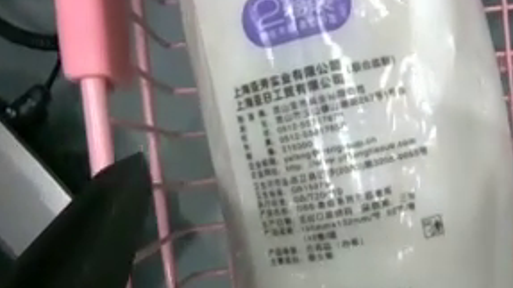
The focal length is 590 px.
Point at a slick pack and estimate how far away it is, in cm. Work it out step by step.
Pixel: (365, 285)
Edge pixels: (221, 184), (507, 120)
Span in pixels = sqrt((507 - 221)**2 + (184 - 120)**2) = 293 px
Physical span ~ 7.8 cm
Distance from the camera = focal length * physical span / span in pixels = 590 * 7.8 / 293 = 15.7 cm
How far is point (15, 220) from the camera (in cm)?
63.6
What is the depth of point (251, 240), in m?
0.153
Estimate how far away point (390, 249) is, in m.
0.142
